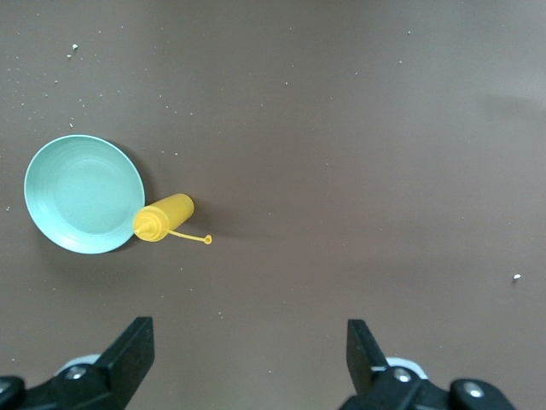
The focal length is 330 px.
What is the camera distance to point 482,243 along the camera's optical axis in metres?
0.583

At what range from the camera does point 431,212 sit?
0.572 meters

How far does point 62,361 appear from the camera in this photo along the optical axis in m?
0.622

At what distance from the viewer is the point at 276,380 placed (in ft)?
2.068

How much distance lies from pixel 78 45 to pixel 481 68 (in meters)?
0.648

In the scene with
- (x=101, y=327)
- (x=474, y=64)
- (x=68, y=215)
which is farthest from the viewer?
(x=101, y=327)

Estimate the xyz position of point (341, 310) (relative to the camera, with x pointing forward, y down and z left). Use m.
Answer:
(0.604, 0.190, -0.122)

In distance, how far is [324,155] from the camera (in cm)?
55.4

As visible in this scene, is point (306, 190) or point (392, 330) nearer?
point (306, 190)

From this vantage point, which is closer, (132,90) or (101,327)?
(132,90)

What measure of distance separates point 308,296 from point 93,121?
0.475 metres

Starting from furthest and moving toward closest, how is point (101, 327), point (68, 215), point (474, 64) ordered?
1. point (101, 327)
2. point (68, 215)
3. point (474, 64)

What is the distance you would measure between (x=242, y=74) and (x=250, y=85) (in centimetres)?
2.1

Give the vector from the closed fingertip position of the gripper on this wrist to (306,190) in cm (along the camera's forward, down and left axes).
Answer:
(40.0, -8.8, -6.4)

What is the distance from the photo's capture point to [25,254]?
1.916ft

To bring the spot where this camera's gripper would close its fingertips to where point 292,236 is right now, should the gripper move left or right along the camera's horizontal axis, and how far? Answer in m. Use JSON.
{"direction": "right", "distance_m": 0.040}

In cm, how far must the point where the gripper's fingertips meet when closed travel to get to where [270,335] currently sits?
48.4

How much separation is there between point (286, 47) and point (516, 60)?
0.373 meters

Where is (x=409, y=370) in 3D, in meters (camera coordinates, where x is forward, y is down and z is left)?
(0.105, 0.052, -0.043)

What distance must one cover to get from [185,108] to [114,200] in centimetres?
19.7

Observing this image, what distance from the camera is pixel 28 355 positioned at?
0.620 m

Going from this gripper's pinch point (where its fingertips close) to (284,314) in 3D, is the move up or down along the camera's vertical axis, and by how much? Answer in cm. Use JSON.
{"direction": "down", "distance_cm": 13.9}

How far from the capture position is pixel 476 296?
60.1 cm

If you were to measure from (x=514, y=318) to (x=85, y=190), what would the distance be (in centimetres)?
80.4

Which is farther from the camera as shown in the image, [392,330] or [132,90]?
[392,330]

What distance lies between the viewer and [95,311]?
60.4 cm

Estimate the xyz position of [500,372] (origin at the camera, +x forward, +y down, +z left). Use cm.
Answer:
(63.0, 32.0, -43.3)
